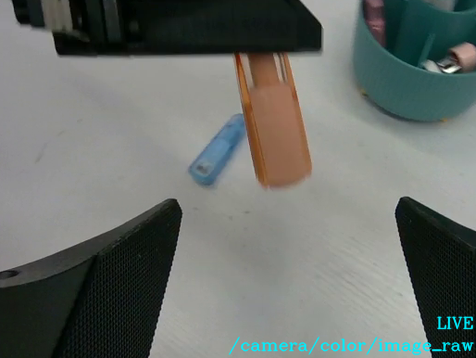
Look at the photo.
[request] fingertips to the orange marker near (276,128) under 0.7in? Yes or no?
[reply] no
